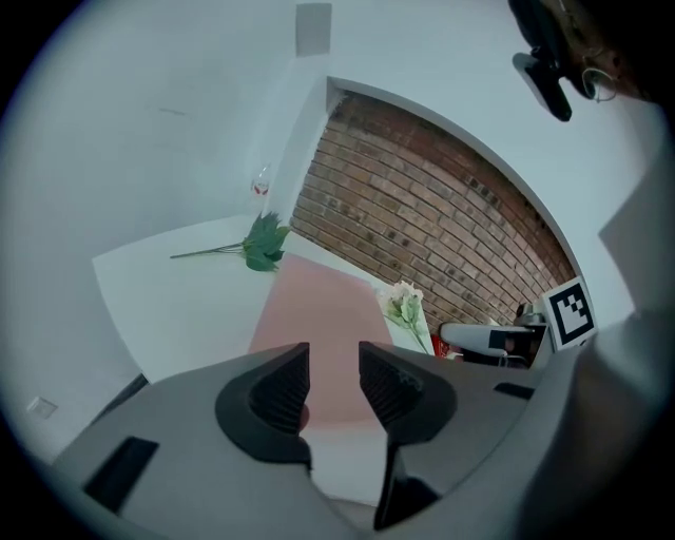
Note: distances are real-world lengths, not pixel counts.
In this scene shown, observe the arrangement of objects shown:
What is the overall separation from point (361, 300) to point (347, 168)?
2.065ft

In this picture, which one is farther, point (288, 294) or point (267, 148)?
point (267, 148)

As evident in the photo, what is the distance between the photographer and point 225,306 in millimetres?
253

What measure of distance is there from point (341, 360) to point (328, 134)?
0.878 m

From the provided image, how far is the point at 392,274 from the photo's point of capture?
32.02 inches

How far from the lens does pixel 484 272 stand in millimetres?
676

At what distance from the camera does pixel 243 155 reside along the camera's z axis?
1.568 ft

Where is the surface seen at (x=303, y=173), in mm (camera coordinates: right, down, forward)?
(-168, -465, 712)

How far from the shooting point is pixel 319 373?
179 millimetres

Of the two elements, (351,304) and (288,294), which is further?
(351,304)

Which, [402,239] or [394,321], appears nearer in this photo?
[394,321]

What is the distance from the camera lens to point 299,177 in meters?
0.708

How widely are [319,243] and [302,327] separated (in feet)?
2.182

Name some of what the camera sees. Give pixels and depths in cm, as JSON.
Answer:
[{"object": "green leafy sprig", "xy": [258, 244], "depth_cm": 36.2}, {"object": "folder", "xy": [315, 312], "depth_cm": 26.2}]

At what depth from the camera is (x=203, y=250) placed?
32.4 cm

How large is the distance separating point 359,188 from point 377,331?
2.110 ft

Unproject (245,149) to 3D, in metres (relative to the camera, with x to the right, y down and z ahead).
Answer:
(-0.345, -0.445, 0.469)

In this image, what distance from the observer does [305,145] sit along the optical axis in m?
0.603
